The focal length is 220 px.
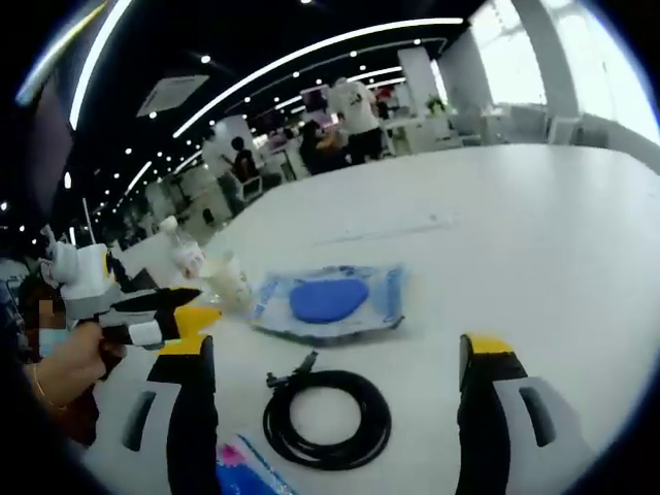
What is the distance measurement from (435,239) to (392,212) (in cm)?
13.8

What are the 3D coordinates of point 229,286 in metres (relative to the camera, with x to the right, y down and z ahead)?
(-0.156, 0.064, 0.294)

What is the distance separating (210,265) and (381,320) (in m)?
0.276

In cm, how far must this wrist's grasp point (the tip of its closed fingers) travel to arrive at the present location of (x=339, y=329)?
10.1

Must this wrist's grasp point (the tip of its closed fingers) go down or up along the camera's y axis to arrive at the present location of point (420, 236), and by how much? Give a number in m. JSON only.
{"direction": "up", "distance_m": 0.066}

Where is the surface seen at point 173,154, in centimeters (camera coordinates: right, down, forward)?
(-350.8, -194.3, 352.7)

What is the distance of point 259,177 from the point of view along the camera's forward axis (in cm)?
287.9

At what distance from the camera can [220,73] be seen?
240.1cm

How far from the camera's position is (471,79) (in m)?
2.735

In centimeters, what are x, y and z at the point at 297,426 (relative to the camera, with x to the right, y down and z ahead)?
(-3.4, 16.7, 14.5)

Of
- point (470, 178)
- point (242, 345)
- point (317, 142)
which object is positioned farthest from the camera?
point (317, 142)

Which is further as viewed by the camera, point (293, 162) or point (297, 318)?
point (293, 162)

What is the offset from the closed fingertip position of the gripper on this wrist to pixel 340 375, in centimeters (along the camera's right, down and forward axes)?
(-0.6, 6.7, 4.7)

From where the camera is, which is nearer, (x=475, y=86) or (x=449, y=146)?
(x=449, y=146)

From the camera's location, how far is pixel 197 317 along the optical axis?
0.606 feet

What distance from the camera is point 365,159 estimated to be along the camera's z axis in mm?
2372

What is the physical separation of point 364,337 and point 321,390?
73mm

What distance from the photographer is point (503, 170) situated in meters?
0.447

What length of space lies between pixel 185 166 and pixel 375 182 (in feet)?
15.720

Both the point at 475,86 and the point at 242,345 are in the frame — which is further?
the point at 475,86

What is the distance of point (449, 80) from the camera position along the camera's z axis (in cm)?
351.2

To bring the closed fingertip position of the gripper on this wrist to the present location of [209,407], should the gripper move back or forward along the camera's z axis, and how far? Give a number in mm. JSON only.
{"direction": "back", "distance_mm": 73}

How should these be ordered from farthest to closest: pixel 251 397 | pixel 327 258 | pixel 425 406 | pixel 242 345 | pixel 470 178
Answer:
pixel 470 178, pixel 327 258, pixel 242 345, pixel 251 397, pixel 425 406

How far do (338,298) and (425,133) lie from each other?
283.8 centimetres

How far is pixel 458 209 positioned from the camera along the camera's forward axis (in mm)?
363

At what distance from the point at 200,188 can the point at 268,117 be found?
2198 mm

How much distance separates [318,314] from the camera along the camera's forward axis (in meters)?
0.249
